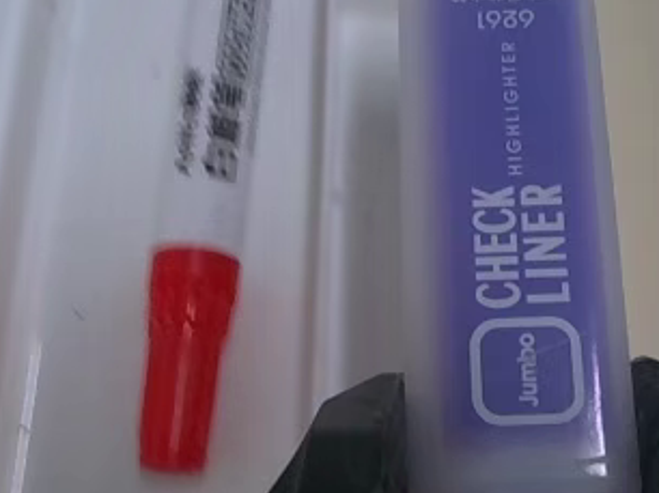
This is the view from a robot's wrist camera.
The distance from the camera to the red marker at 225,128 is 5.4 inches.
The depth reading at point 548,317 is 3.5 inches.
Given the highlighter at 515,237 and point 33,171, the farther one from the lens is point 33,171.
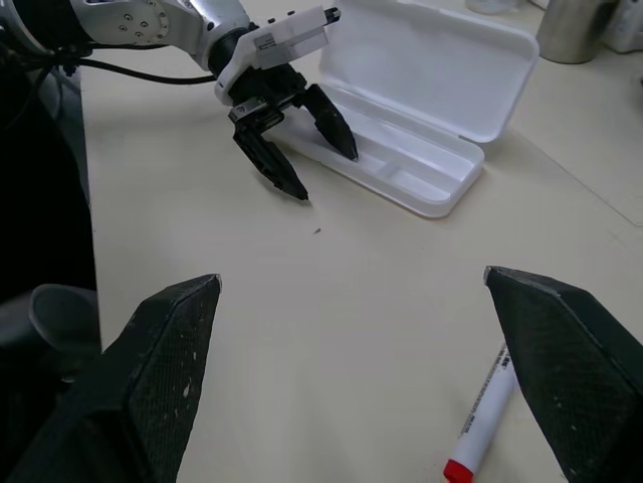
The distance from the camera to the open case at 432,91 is 13.6 inches.
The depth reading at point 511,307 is 3.6 inches.
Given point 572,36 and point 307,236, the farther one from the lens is point 572,36.
